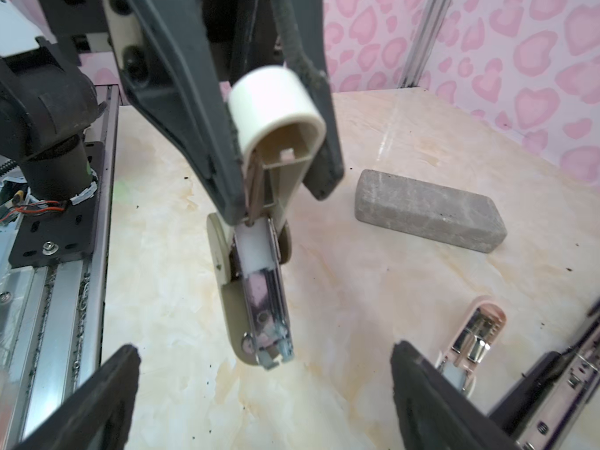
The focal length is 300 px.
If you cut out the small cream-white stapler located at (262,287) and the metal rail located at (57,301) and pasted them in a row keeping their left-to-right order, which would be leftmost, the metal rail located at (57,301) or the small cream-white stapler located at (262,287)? The metal rail.
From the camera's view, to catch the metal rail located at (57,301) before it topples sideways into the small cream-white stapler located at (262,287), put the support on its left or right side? Right.
